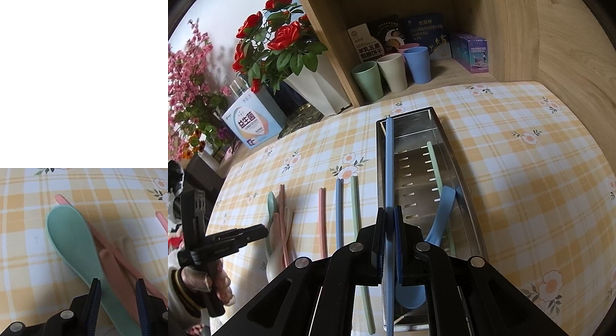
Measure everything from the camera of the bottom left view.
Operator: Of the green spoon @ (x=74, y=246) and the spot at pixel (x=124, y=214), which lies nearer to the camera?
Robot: the green spoon @ (x=74, y=246)
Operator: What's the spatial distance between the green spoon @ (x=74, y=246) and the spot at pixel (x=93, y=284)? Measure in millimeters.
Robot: 54 millimeters
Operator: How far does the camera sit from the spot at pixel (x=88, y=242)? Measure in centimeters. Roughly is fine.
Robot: 16 centimeters
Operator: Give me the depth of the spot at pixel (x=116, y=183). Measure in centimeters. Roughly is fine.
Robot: 21 centimeters
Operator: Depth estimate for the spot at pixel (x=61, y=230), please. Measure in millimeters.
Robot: 164 millimeters
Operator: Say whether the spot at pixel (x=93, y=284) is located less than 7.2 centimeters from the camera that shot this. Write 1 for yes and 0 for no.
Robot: 0
